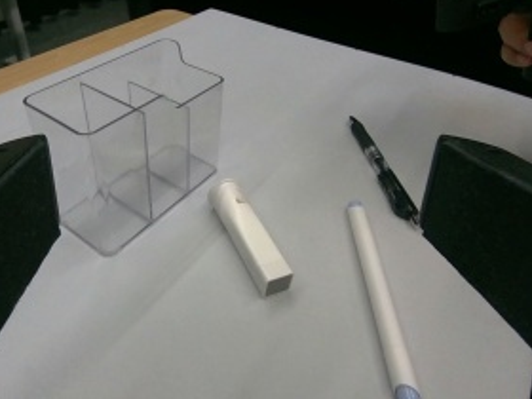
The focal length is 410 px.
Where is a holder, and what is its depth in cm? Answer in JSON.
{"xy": [126, 118], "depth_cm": 23.5}
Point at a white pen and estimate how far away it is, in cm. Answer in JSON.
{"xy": [390, 337], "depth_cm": 23.1}
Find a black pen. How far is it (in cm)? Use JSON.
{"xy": [401, 204], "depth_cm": 31.8}
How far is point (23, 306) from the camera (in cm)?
25.4
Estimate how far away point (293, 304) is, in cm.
25.8
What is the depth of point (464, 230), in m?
0.085
